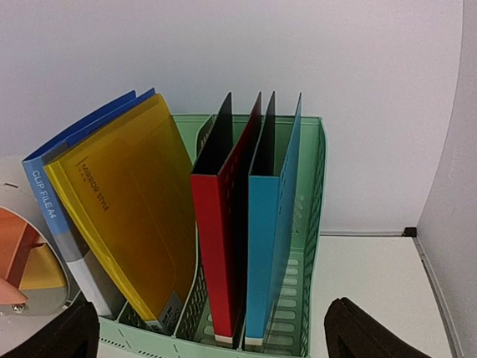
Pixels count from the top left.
Increasing the gripper's distance from the yellow folder at column 121, row 184 requires a lateral move to the right.
In image terms, to be aligned with the gripper, the mint-green rack at column 191, row 348 must travel to the right.
In image terms, the vertical direction the mint-green rack at column 191, row 348 must move to reach the yellow folder at column 121, row 184 is up.
